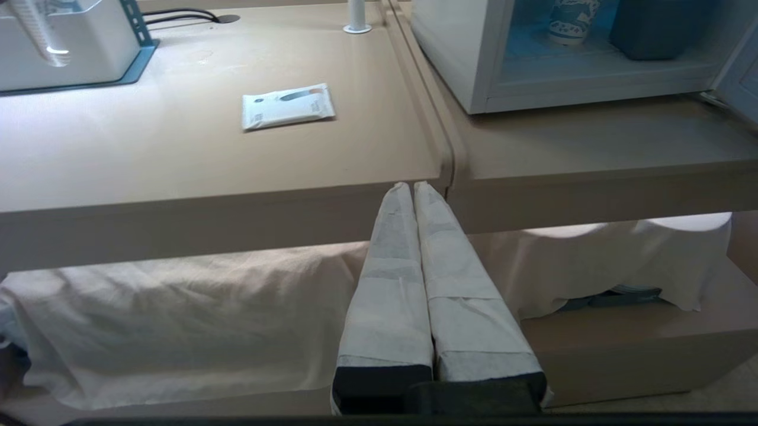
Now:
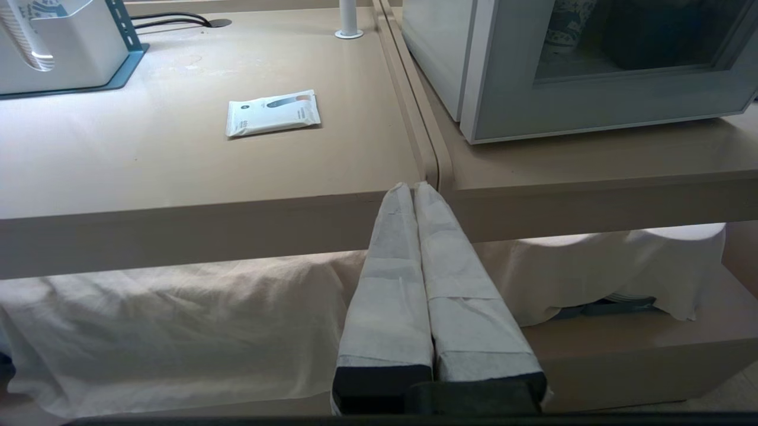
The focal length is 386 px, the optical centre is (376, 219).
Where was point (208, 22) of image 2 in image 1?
[217, 18]
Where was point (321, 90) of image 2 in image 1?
[333, 84]
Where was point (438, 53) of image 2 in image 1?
[449, 46]
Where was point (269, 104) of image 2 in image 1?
[282, 97]
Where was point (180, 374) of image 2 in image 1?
[193, 366]
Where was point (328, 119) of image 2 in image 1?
[342, 111]
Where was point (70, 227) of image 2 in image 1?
[93, 218]
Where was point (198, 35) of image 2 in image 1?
[208, 31]
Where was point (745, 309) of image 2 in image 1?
[750, 300]
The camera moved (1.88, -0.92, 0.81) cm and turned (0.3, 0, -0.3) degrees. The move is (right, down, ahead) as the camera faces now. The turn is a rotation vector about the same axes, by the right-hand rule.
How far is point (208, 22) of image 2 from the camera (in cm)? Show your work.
In image 1: (217, 18)
Lens distortion: small
With the camera's turn undone = (217, 18) rotated by (-0.3, 0, 0.3) degrees = (218, 20)
Parallax in x = 218 - 208 = 10 px
Pixels from centre = 218 - 376 = -158 px
Depth = (focal length × move right - pixels from centre × move ahead) / parallax = (386 × 1.88 - (-158) × 0.81) / 10 = (725.68 - (-127.98)) / 10 = 853.66 / 10 = 85.4 cm
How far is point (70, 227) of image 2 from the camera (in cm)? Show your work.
In image 1: (93, 218)
Lens distortion: small
With the camera's turn undone = (93, 218) rotated by (-0.3, 0, 0.3) degrees = (93, 219)
Parallax in x = 93 - 70 = 23 px
Pixels from centre = 93 - 376 = -283 px
Depth = (focal length × move right - pixels from centre × move ahead) / parallax = (386 × 1.88 - (-283) × 0.81) / 23 = (725.68 - (-229.23)) / 23 = 954.91 / 23 = 41.5 cm
